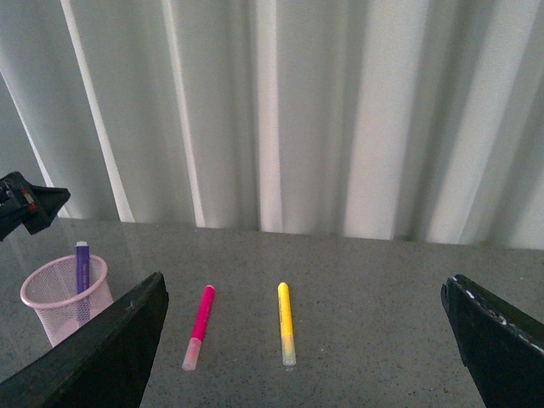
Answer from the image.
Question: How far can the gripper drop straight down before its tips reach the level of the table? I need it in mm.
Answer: About 289 millimetres

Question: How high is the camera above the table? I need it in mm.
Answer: About 357 millimetres

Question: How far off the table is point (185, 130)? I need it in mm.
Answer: About 202 millimetres

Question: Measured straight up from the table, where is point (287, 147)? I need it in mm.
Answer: About 176 millimetres

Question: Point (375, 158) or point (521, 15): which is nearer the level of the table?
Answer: Point (375, 158)

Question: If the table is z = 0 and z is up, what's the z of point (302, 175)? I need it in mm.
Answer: About 121 millimetres

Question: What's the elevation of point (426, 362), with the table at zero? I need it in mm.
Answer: About 0 millimetres

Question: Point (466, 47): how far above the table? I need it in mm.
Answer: About 327 millimetres

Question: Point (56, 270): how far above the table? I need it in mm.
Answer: About 91 millimetres

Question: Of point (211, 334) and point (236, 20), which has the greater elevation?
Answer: Point (236, 20)

